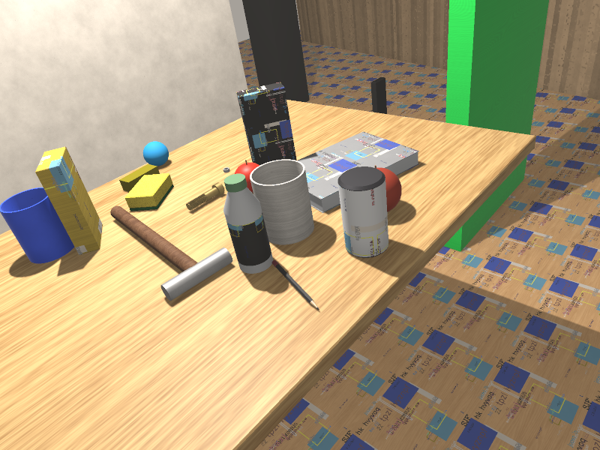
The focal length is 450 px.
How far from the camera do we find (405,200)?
2.564 feet

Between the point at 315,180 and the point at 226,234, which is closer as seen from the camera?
the point at 226,234

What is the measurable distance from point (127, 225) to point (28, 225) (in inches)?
6.10

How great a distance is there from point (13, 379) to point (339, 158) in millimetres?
640

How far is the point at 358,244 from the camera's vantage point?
0.65m

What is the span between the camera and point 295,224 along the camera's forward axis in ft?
2.32

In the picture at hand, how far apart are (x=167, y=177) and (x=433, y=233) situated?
0.56 m

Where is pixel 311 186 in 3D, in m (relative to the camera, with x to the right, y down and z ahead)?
(0.021, -0.070, 0.815)

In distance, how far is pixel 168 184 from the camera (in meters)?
0.94

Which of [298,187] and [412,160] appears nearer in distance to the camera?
[298,187]

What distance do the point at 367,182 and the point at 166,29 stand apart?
0.89 m

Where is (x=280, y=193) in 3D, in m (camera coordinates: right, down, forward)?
(-0.030, -0.047, 0.673)

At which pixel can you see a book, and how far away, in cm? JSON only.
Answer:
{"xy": [349, 157], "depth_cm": 89.0}

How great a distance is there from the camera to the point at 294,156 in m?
0.93

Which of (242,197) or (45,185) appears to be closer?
(242,197)

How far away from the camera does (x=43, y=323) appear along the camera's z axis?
2.138ft

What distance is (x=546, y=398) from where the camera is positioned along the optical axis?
48.40 inches

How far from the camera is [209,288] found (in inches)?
26.06

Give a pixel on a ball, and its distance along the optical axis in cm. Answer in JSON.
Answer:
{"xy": [155, 154], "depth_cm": 103.4}

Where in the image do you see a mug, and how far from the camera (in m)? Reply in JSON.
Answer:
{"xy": [36, 226], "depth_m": 0.752}
